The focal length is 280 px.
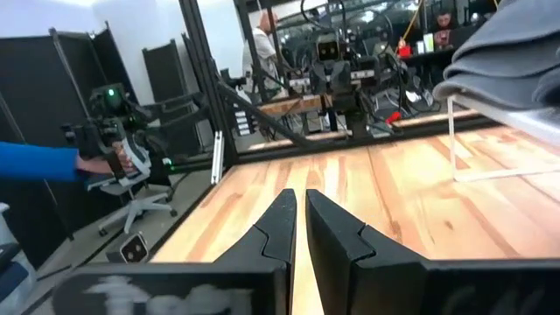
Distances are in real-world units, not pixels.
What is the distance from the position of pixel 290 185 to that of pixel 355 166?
0.151 meters

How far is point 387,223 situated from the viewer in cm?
41.4

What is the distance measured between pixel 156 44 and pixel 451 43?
4223 millimetres

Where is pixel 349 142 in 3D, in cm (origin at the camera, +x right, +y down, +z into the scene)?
(18.6, -4.0, 74.3)

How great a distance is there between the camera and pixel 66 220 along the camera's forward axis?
263.1 cm

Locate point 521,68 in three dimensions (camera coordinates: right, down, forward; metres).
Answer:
(0.244, -0.089, 0.283)

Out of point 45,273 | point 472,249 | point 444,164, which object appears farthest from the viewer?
point 45,273

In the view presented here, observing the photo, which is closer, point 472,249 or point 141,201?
point 472,249

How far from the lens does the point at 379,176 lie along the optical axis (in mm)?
562

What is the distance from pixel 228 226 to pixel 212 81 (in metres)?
0.418

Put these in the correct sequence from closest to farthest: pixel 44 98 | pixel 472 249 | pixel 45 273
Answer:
pixel 472 249
pixel 45 273
pixel 44 98

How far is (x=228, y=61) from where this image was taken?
3306 mm

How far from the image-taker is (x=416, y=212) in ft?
1.386

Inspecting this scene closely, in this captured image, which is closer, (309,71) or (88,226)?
(309,71)

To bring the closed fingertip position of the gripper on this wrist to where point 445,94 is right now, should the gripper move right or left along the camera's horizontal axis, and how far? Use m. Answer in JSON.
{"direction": "right", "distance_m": 0.206}

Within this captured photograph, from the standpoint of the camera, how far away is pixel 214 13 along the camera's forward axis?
10.644 feet

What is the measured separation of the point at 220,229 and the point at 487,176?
0.463m

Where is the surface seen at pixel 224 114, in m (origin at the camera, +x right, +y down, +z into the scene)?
(-0.149, -0.120, 0.790)

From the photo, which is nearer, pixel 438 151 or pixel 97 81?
pixel 438 151

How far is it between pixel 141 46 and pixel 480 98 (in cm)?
427.6

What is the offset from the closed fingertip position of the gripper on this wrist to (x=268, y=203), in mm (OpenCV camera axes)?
(-30, 71, 448)

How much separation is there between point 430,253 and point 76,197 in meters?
3.236

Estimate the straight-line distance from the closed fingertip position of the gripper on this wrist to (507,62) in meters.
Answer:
0.313

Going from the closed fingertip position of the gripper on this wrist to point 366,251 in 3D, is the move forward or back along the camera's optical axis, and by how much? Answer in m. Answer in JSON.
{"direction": "back", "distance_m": 0.047}

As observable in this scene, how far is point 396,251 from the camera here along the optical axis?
0.062m

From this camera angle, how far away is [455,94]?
0.373 metres

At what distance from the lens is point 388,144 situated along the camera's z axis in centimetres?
71.2
